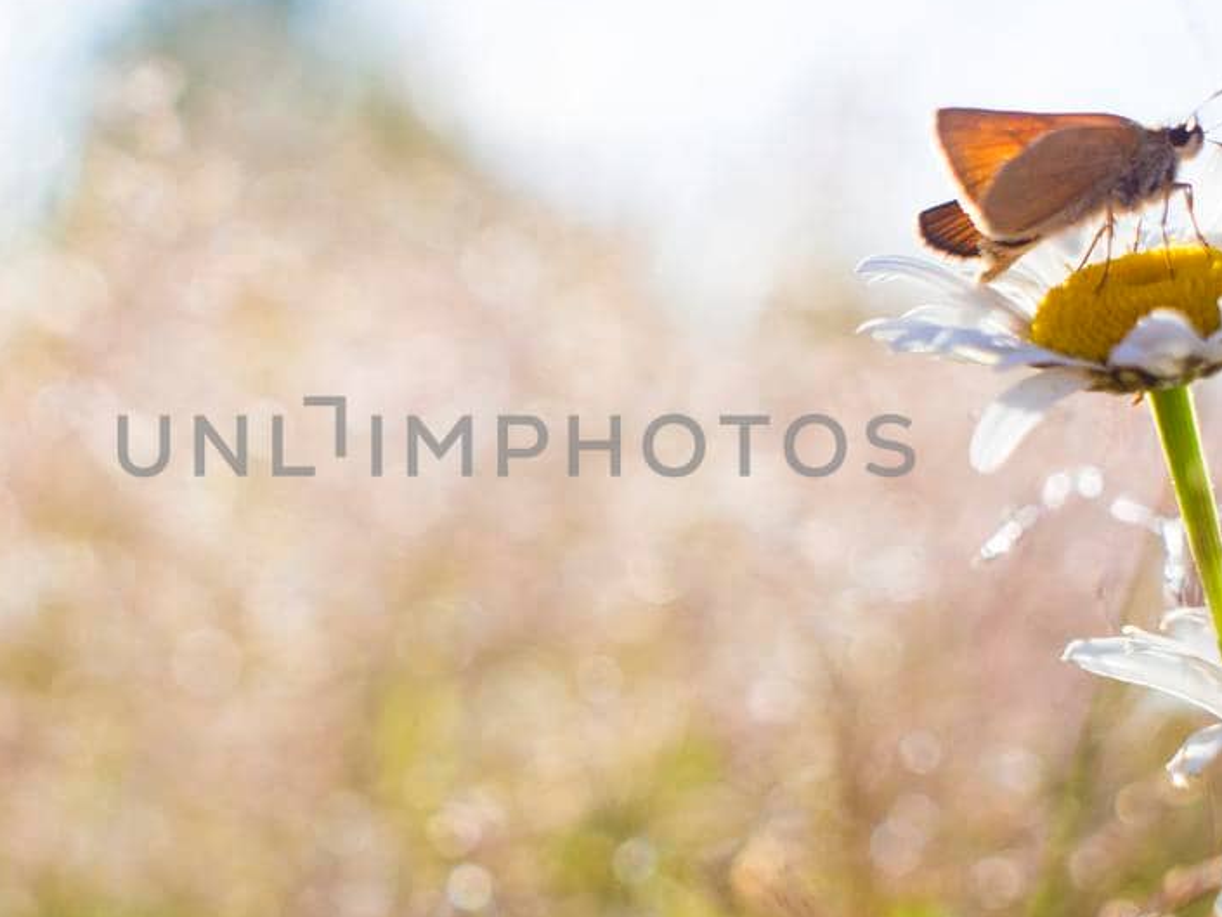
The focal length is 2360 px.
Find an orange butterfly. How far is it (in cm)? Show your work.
Location: (1046, 179)
Opposite edges: (916, 217), (1202, 143)
Span in pixels = sqrt((1202 - 916)^2 + (217 - 143)^2) = 295 px
Actual span: about 2.0 cm
Depth = focal length * actual span / span in pixels = 2360 * 2.0 / 295 = 16.0 cm
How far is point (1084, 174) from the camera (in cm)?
16.1
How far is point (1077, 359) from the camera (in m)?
0.153
